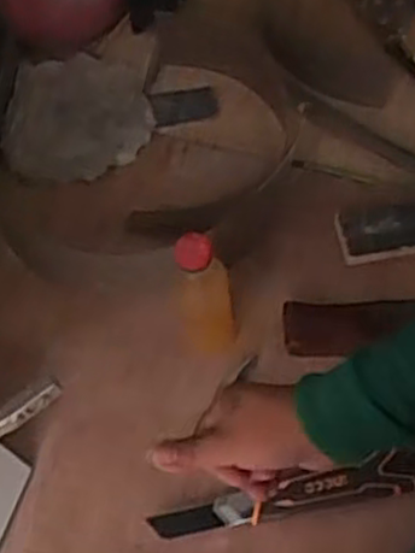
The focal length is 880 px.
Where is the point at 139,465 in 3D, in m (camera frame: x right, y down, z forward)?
(-0.062, 0.173, 0.812)

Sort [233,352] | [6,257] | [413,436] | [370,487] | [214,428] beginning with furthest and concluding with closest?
1. [6,257]
2. [233,352]
3. [370,487]
4. [214,428]
5. [413,436]

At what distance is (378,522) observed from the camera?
0.76 meters

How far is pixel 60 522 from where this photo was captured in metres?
0.79

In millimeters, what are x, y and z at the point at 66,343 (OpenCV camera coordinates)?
(-136, 66, 870)

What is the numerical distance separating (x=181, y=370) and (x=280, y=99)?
13.55 inches

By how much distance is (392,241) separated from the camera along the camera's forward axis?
0.88 m

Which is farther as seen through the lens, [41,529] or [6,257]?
[6,257]

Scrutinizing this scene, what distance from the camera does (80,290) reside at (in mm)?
881

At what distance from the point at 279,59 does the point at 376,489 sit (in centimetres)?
51.3

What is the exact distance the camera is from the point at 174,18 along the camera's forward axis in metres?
1.03

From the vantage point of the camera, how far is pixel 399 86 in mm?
985

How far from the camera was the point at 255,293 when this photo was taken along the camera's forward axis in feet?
2.83

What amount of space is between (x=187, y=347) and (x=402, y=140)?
0.34 meters

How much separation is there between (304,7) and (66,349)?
0.50 metres

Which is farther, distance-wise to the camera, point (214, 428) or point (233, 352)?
point (233, 352)

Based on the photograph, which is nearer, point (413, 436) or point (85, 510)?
point (413, 436)

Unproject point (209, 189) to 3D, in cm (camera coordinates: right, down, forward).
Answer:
(0.2, -9.3, 94.7)

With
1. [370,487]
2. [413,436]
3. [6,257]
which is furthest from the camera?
[6,257]

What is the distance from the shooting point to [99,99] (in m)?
1.03

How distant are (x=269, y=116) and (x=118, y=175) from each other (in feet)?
0.60

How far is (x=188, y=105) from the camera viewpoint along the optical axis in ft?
3.37

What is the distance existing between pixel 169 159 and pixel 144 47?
0.525 feet
